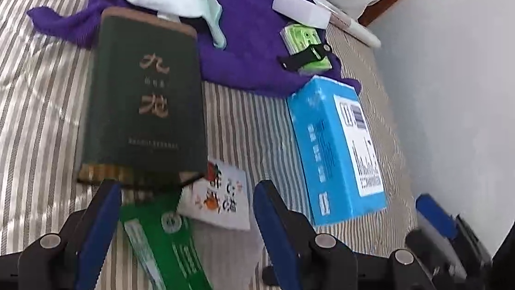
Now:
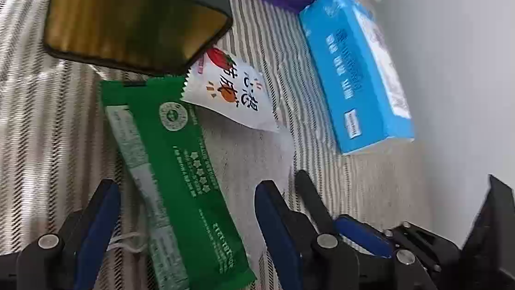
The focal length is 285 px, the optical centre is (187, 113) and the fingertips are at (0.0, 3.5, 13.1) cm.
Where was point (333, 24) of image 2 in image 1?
[314, 114]
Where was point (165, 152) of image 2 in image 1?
[165, 248]
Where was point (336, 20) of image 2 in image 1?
[316, 111]
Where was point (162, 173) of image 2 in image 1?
[163, 263]
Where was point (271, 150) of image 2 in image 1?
[243, 244]
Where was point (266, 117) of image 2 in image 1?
[242, 216]
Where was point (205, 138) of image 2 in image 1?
[194, 236]
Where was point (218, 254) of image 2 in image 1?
out of view
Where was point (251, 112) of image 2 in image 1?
[230, 215]
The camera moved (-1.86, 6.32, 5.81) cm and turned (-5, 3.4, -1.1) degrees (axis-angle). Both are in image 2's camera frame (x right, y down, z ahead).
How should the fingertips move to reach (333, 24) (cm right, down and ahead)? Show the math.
Same point in image 1: (314, 114)
Lens distortion: too large to triangulate
Estimated depth ≈ 23.5 cm
Right of the camera ≈ 13.9 cm
Down from the camera ≈ -8.4 cm
Offset = (right, down, depth) - fingertips = (13.9, -8.4, 23.5) - (0.0, 3.5, 13.1) = (13.9, -11.9, 10.4) cm
If I closed now, would that point be between the fingertips? no
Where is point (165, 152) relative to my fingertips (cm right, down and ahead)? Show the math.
Same point in image 1: (165, 248)
Lens distortion: too large to triangulate
Estimated depth ≈ 13.9 cm
Right of the camera = (x - centre x) * depth / focal length = (165 - 187) * 13.9 / 285 = -1.1 cm
Down from the camera = (y - centre y) * depth / focal length = (152 - 113) * 13.9 / 285 = 1.9 cm
Offset = (right, down, depth) - fingertips = (-1.1, 1.9, 13.9) - (0.0, 3.5, 13.1) = (-1.1, -1.6, 0.8) cm
If I closed now, would that point be between the fingertips? maybe
